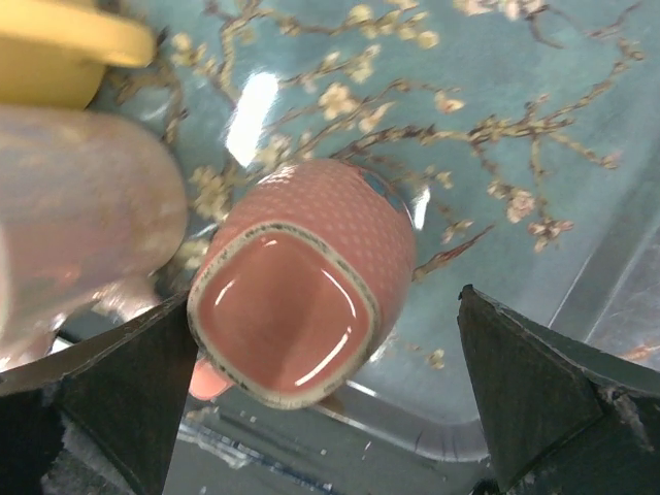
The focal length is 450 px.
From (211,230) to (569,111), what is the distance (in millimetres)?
178

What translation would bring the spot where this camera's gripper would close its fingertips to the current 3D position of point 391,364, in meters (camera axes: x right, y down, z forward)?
(0.032, 0.044, 0.083)

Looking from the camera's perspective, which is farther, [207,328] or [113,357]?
[207,328]

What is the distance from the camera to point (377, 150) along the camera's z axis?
0.21 metres

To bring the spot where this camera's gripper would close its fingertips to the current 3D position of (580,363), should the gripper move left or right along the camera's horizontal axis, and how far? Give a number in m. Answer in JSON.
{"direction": "right", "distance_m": 0.048}

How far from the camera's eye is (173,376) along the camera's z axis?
4.78 inches

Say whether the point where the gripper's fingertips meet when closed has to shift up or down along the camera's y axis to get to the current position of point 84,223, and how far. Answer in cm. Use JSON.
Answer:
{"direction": "up", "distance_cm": 2.6}

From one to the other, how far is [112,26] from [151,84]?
4.5 centimetres

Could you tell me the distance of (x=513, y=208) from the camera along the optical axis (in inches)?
8.18

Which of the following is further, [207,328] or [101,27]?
[101,27]

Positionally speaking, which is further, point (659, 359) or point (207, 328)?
point (659, 359)

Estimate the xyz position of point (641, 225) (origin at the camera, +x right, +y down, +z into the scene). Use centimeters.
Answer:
(13.7, -1.0, 19.3)

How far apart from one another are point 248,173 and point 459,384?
15.2 cm

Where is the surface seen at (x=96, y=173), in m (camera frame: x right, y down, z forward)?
(-0.086, -0.027, 0.165)

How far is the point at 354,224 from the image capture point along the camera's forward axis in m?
0.13

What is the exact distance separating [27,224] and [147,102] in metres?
0.11

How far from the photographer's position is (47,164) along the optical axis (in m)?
0.15

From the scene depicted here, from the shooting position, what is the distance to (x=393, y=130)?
207mm

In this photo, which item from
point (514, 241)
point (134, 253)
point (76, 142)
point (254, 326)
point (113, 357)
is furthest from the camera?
point (514, 241)

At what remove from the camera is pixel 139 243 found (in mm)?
188

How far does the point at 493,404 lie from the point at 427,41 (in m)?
0.16

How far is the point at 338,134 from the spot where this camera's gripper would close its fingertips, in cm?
9.3

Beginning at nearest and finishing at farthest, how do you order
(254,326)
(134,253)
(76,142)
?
(254,326), (76,142), (134,253)

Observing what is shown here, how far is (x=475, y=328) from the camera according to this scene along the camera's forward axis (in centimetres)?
13.1

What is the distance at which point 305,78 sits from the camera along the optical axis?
0.679ft

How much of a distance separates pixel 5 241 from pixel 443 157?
0.557 feet

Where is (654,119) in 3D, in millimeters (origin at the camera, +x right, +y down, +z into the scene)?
(143, -57, 193)
